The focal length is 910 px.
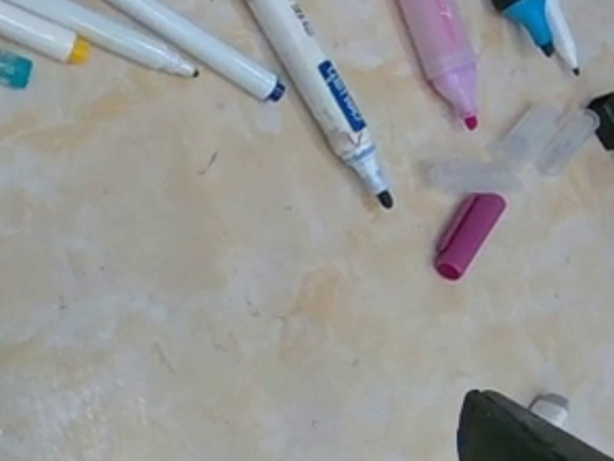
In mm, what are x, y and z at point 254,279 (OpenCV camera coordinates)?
(-19, 17, 312)

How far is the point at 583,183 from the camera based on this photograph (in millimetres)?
432

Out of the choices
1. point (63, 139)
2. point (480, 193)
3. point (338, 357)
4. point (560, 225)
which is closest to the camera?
point (63, 139)

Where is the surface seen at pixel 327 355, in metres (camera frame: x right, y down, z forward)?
(0.007, 0.045, 0.325)

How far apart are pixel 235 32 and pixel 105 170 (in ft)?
0.253

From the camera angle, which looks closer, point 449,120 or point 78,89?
point 78,89

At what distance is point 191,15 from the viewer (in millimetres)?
318

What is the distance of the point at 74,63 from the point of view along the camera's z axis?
287mm

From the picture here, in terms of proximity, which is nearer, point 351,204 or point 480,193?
point 351,204

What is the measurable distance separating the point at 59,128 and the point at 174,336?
75 mm

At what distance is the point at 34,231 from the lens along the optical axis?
10.52 inches

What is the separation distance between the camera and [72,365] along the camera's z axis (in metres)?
0.266

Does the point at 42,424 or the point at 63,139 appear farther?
the point at 63,139

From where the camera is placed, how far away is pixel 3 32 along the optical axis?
27.1cm

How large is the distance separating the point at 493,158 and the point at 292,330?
12.5 centimetres

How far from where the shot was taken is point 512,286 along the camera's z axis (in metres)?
0.390

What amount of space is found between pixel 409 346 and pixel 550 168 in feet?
0.385

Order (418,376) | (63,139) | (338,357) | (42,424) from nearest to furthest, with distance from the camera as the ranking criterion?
(42,424)
(63,139)
(338,357)
(418,376)

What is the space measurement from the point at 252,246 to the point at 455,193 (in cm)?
10.4

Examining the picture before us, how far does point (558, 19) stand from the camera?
430 millimetres

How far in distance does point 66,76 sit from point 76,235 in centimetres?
5.1

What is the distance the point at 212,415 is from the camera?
0.292 m

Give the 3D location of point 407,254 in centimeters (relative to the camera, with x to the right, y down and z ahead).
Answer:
(3.8, 1.0, 35.8)
